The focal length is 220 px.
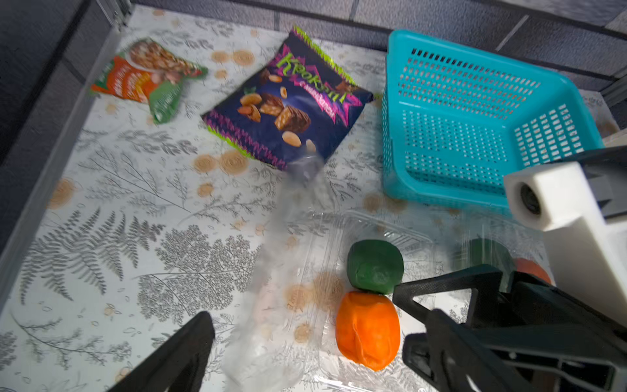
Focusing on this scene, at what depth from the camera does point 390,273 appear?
0.824 feet

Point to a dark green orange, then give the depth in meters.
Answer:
[375, 266], 0.252 meters

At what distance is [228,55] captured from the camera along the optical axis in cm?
39.7

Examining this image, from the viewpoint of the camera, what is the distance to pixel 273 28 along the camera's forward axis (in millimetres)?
460

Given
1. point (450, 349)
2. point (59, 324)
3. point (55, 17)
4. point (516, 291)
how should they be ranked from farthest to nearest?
point (55, 17), point (59, 324), point (516, 291), point (450, 349)

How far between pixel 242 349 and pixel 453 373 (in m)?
0.255

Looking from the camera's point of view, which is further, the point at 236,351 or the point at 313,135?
the point at 313,135

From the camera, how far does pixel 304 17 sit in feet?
1.458

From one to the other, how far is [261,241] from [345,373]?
7.19 inches

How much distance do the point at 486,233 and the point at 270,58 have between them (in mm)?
480

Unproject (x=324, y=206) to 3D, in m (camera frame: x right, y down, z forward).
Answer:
(0.012, 0.017, 0.334)

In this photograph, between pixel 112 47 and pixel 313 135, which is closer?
pixel 313 135

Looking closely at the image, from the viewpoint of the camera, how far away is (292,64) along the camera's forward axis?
33.5cm

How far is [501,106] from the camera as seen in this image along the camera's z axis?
427 mm

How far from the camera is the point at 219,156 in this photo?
13.02 inches

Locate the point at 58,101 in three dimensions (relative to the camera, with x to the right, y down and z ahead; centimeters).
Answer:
(-39.0, -13.1, 33.1)

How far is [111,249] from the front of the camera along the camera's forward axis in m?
0.265

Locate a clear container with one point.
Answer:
(342, 234)

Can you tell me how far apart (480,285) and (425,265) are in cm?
18.8
